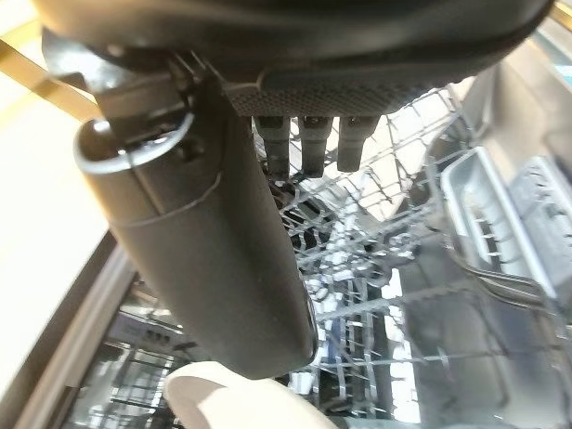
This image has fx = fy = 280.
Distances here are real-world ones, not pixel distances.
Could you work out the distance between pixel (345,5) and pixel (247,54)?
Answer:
Best guess: 1.7 centimeters.
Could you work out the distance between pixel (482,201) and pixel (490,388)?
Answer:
Best guess: 16.2 centimeters.
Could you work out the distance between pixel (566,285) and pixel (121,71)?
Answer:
Best guess: 29.9 centimeters.
